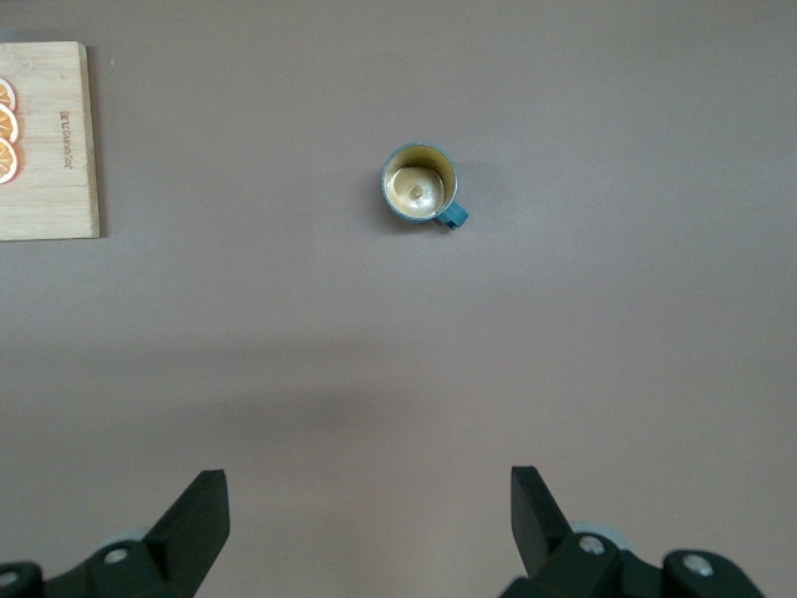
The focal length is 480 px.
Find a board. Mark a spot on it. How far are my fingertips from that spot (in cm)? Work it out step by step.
Where the fingertips would meet: pixel (369, 476), depth ≈ 16.4 cm
Board: pixel (47, 196), depth ≈ 60.1 cm
Ahead = object depth − fingertip depth = 60.1 − 16.4 = 43.7 cm
Right of the fingertips ≈ -43.5 cm
Down from the fingertips ≈ -19.2 cm
Straight-line distance = √(ahead² + right² + down²) = √(43.7² + (-43.5)² + (-19.2)²) = 64.6 cm
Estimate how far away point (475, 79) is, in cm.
59.9
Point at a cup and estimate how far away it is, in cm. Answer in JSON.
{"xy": [419, 175], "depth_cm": 59.7}
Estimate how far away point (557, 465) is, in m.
0.63
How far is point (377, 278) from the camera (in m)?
0.62
